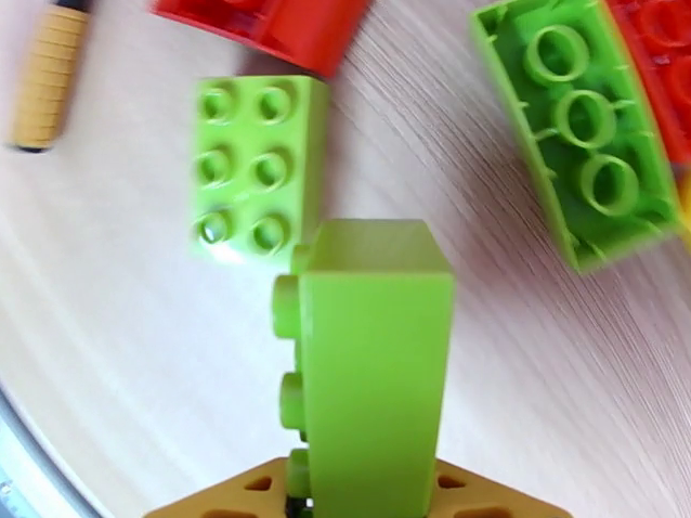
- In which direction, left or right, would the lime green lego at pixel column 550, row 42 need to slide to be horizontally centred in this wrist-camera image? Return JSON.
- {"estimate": "left"}
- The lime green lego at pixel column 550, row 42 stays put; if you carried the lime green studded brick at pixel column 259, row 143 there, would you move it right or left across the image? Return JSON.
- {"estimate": "right"}
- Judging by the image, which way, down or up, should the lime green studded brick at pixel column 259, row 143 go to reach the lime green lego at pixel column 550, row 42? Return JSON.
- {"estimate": "up"}
